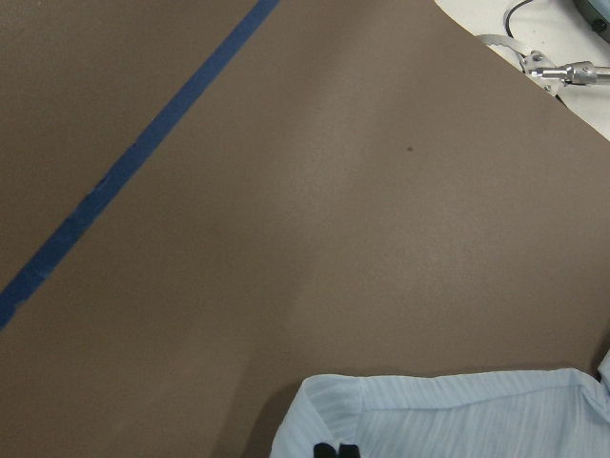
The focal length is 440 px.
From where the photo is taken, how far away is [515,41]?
47.2 centimetres

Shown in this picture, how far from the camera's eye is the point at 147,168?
217mm

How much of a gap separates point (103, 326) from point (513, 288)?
22.7 centimetres

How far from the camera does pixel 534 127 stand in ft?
1.027

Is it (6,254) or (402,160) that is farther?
(402,160)

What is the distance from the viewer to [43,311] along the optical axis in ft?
0.610

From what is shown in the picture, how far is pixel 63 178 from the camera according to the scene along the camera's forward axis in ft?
0.665

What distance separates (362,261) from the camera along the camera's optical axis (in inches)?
9.48

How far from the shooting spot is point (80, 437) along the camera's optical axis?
0.178m

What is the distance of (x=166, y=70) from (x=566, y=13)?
52.4cm

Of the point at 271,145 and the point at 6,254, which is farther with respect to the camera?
the point at 271,145

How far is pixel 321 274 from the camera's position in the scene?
0.231 m

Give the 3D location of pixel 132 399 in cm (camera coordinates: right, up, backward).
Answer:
(-7.4, -7.1, -18.8)

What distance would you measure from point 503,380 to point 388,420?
7.6cm

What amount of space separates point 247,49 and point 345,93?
63 mm

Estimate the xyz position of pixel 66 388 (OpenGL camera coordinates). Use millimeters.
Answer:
(-98, -64, -181)

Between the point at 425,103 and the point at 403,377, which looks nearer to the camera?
the point at 403,377

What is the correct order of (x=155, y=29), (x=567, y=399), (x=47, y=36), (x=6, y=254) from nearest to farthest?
(x=6, y=254)
(x=47, y=36)
(x=155, y=29)
(x=567, y=399)

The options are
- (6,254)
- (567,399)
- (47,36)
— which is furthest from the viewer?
(567,399)

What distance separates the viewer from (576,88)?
1.628ft

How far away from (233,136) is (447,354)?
0.542 ft

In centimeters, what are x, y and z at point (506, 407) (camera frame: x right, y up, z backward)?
(11.1, -9.7, -24.5)

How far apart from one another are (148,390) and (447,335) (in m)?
0.156
